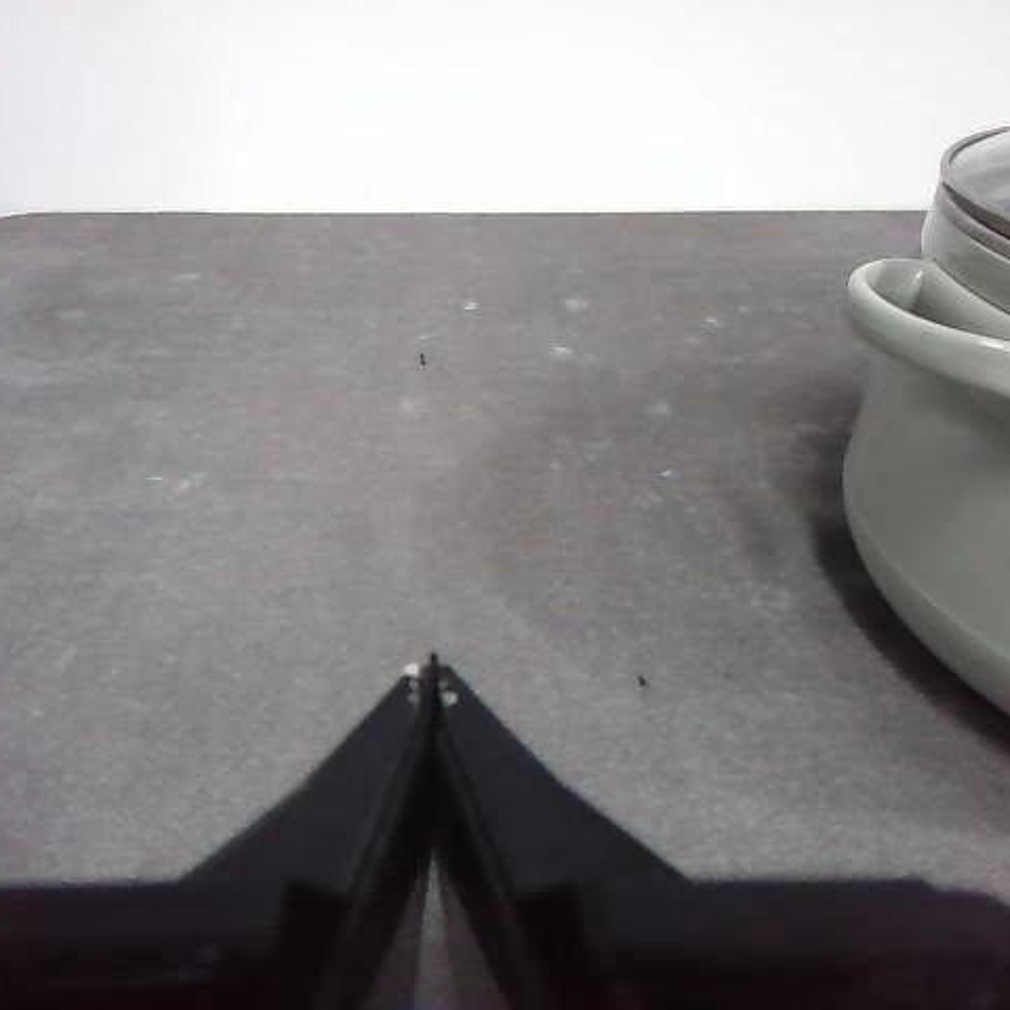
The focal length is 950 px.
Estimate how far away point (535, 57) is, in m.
0.708
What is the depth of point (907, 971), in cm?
5.2
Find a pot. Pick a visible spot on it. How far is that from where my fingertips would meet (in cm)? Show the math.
Where the fingertips would meet: pixel (429, 698), depth ≈ 13.3 cm
Pot: pixel (968, 447), depth ≈ 26.0 cm
Forward = object depth − fingertip depth = 26.0 − 13.3 = 12.7 cm
Right of the fingertips ≈ 14.6 cm
Down from the fingertips ≈ -4.3 cm
Straight-line distance = √(forward² + right² + down²) = √(12.7² + 14.6² + (-4.3)²) = 19.8 cm
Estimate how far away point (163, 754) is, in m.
0.281
